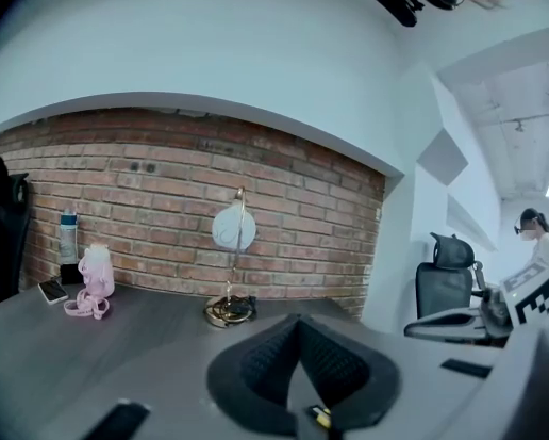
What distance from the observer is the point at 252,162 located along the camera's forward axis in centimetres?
60.3

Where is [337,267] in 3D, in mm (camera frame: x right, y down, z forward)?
(292, 223, 685)

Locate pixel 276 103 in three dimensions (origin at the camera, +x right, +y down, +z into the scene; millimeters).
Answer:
(-6, -383, 479)

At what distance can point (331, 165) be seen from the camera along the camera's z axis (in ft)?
2.227

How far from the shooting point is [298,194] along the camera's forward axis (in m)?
0.643

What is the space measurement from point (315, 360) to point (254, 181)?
23.16 inches

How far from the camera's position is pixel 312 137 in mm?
578

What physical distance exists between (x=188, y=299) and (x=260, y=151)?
60.0 cm

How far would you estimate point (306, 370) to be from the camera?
7.4cm

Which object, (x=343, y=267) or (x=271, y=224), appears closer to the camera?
(x=271, y=224)

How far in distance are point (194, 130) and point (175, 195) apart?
0.817 feet

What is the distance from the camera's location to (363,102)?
0.566 m

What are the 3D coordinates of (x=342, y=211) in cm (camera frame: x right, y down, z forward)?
(30.7, -4.3, 69.2)

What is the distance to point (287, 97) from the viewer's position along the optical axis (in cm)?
48.7

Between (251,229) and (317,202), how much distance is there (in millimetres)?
316

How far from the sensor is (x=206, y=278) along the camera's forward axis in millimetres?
558

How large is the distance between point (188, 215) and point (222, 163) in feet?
0.724

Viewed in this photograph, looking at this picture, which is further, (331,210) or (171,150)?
(331,210)

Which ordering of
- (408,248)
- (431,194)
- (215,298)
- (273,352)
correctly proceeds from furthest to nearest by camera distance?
(431,194) > (408,248) > (215,298) > (273,352)

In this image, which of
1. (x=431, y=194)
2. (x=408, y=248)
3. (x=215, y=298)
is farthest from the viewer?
(x=431, y=194)

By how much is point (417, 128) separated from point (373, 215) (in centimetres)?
51.2

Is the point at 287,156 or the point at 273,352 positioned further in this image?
the point at 287,156

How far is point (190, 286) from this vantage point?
544 mm
